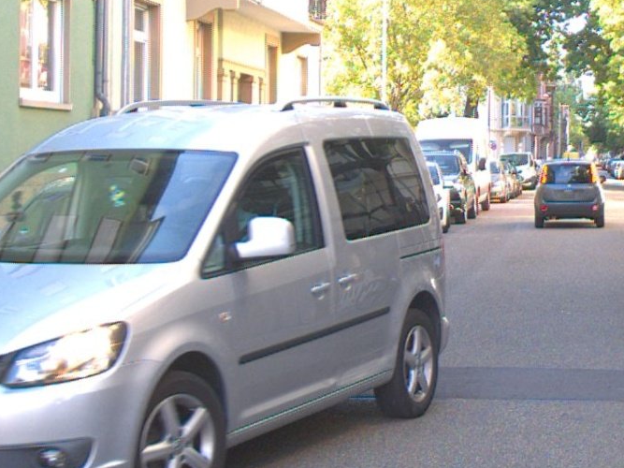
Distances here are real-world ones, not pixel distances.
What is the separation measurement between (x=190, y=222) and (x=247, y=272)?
5.81 ft

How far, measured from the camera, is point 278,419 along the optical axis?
741 cm

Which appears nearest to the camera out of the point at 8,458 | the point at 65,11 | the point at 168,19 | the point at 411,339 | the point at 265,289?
the point at 8,458

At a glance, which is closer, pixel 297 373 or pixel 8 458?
pixel 8 458

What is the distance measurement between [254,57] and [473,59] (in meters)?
24.7

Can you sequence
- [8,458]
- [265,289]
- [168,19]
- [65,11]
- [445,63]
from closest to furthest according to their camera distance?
[8,458]
[265,289]
[65,11]
[168,19]
[445,63]

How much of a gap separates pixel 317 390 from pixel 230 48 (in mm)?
23946

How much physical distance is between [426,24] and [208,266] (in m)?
52.4

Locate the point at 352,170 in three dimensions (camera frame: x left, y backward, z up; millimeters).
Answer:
(-224, -8337, 330)

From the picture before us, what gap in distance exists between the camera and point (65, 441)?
632 centimetres

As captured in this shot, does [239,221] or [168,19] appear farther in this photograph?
[168,19]

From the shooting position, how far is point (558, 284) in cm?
1870

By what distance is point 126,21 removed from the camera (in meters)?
23.9

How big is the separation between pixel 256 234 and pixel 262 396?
29.1 inches

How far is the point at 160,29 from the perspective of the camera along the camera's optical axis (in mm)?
26620

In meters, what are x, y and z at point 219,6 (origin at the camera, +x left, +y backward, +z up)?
(1.73, -28.20, 4.05)

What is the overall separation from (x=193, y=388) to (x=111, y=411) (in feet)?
1.56

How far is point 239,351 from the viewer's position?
279 inches

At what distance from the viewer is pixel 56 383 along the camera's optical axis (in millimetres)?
6345

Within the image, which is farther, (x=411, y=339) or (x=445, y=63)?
(x=445, y=63)

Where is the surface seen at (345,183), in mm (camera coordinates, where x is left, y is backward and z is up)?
(-182, -8161, 258)

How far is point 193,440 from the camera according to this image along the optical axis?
6.74m

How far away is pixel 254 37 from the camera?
33.4 m
